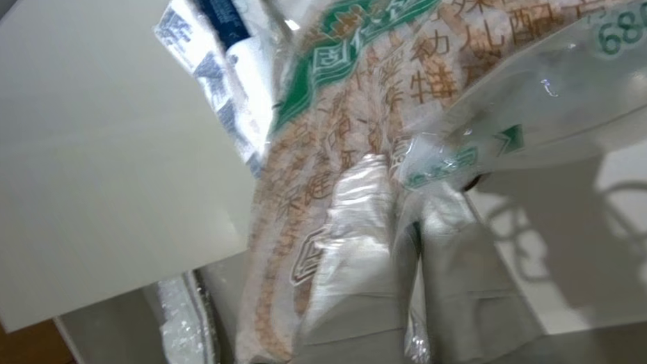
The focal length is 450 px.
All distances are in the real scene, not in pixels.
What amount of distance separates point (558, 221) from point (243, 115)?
35.9 centimetres

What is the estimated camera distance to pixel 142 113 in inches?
17.92

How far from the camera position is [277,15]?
349mm

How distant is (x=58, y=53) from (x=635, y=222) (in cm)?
62.3

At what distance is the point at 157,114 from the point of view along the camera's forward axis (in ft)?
1.46

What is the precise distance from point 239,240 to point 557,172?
0.34 metres

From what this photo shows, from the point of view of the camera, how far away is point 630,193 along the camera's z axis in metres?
0.43

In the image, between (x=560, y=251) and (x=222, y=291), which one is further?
(x=222, y=291)

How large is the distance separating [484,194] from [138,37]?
0.39 meters

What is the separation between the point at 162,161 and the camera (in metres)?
0.46

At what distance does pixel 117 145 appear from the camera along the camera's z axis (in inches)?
19.22

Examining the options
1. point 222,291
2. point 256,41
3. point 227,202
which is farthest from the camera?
point 222,291

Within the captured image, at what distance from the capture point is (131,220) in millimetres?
510

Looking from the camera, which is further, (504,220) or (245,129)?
(504,220)

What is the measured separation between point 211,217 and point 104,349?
21.87 inches

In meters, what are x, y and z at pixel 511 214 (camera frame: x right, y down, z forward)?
(0.217, 0.037, 0.502)

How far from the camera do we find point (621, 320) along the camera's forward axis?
468 millimetres

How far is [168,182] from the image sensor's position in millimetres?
463

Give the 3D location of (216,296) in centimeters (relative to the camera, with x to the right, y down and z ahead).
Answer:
(-18.7, 20.1, 80.7)

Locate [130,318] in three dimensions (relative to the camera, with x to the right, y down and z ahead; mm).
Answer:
(-367, 262, 891)

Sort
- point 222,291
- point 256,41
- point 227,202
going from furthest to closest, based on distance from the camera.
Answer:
point 222,291 → point 227,202 → point 256,41

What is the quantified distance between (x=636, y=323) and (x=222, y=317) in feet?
2.08
